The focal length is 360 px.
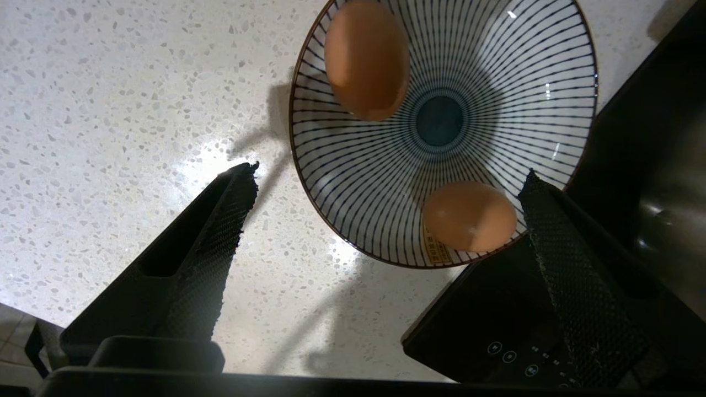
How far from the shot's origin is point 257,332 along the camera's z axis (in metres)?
0.255

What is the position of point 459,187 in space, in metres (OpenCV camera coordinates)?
(0.061, -0.008, 0.211)

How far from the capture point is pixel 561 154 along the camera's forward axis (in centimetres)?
22.3

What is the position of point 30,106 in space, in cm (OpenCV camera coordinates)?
(-17.1, -5.0, 18.4)

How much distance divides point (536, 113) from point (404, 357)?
20.7 cm

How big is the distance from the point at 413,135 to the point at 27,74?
20.8 cm

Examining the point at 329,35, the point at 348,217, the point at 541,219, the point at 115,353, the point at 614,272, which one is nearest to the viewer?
the point at 115,353

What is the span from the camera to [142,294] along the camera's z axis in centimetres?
7.3

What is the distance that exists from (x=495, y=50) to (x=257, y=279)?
0.682 ft

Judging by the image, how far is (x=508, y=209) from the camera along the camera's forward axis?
0.209m

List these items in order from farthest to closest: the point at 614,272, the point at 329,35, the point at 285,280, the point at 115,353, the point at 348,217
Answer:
the point at 285,280, the point at 348,217, the point at 329,35, the point at 614,272, the point at 115,353

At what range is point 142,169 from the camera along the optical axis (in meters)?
0.204

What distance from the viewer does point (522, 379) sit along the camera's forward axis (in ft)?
0.998

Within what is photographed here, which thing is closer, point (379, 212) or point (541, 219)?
point (541, 219)

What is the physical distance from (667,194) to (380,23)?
22.4 centimetres

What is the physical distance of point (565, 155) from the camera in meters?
0.222

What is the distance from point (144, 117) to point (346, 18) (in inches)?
4.85

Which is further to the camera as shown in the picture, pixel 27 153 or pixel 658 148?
pixel 658 148

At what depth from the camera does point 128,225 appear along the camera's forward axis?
21.3 centimetres

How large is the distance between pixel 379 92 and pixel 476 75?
7.6 cm

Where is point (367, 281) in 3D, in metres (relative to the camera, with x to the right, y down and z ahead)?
(0.008, 0.058, 0.257)

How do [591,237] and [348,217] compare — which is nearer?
[591,237]

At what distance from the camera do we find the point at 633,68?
239 millimetres
